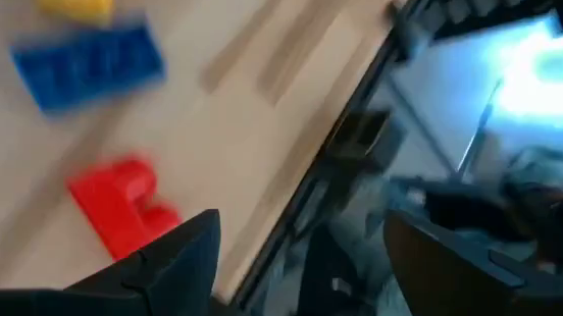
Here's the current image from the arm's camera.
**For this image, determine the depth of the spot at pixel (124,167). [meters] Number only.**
0.182

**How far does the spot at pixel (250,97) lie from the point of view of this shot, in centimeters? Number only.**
23.7

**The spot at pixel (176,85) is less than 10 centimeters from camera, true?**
No.

